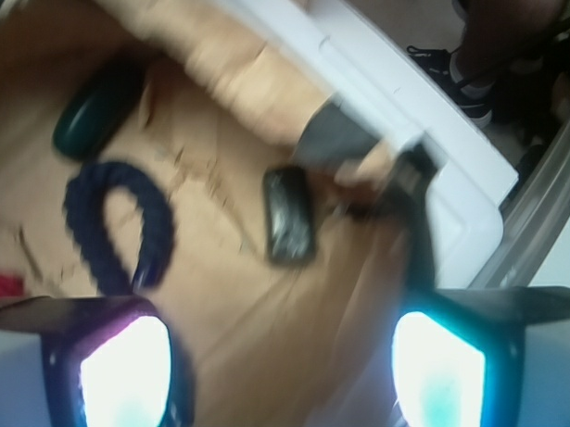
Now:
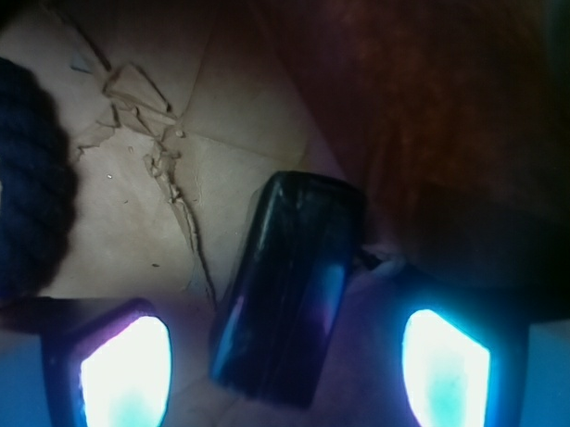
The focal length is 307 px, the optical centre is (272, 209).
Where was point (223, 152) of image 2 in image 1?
[240, 177]
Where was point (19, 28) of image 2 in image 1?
[120, 142]
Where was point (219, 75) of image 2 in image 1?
[228, 140]
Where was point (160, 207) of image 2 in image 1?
[216, 212]
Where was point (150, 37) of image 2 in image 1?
[189, 131]
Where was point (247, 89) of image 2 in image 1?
[243, 143]
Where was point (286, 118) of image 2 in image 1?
[267, 151]
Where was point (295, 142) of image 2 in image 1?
[275, 162]
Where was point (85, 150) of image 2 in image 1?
[172, 194]
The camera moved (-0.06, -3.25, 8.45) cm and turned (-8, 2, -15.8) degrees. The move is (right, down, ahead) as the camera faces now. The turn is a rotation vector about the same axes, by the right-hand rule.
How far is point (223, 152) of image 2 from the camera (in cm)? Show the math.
Match in image 1: (240, 177)
Lens distortion: small
With the camera's turn undone = (240, 177) rotated by (8, -2, 15.8) degrees = (244, 124)
Disparity in y = 124 - 152 = -28 px
Pixels from centre = 124 - 209 = -85 px
Depth = (focal length × move down - pixels from centre × move ahead) / disparity = (307 × (-3.25) - (-85) × 8.45) / (-28) = (-997.75 - (-718.25)) / (-28) = -279.5 / (-28) = 10.0 cm
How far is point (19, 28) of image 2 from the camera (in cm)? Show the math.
Match in image 1: (120, 142)
Lens distortion: too large to triangulate
Depth ≈ 8.4 cm
